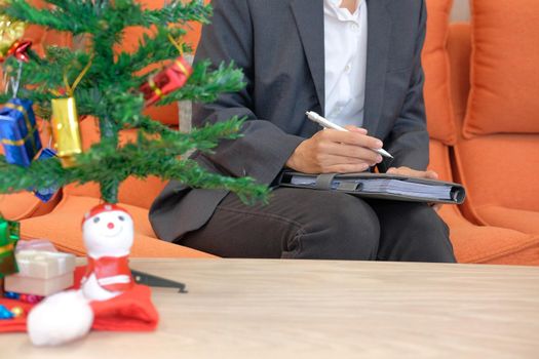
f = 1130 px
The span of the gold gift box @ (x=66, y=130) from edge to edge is 0.03 meters.
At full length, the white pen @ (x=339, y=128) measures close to 0.14 meters.
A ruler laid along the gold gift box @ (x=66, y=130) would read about 0.07 meters.
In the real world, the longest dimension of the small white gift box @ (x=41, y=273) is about 0.07 meters.
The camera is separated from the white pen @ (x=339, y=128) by 1.70 meters.
